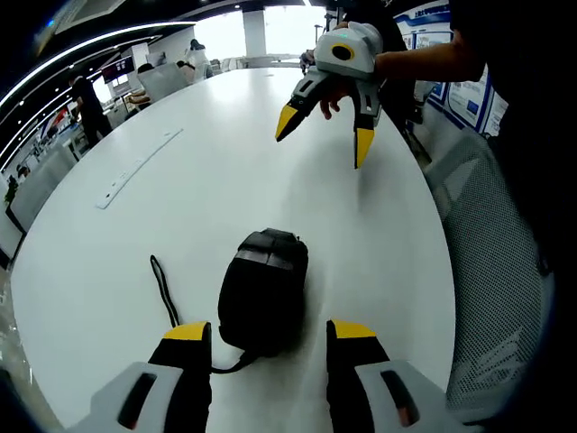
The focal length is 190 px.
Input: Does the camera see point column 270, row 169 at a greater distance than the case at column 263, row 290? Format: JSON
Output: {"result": true}
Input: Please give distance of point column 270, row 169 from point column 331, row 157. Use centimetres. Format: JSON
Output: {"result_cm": 10.9}
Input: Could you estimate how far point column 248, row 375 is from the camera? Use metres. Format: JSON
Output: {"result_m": 0.128}
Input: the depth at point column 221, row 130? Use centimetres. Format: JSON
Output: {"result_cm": 38.1}
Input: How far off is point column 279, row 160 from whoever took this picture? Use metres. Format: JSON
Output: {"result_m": 0.298}
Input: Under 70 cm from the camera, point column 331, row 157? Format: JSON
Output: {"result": true}
